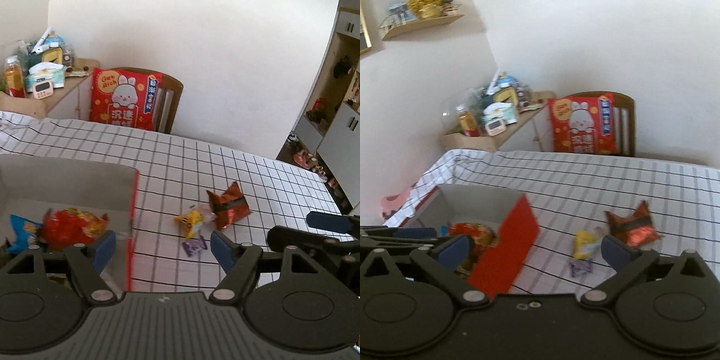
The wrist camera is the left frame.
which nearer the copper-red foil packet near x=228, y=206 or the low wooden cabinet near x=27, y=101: the copper-red foil packet
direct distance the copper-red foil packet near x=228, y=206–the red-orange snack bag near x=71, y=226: 27.3 cm
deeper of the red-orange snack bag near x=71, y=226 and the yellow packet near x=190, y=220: the yellow packet
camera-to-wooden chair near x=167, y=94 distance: 102.5 cm
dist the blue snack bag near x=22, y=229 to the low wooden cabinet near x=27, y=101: 47.1 cm
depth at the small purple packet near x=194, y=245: 35.1 cm
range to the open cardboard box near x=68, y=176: 30.6 cm
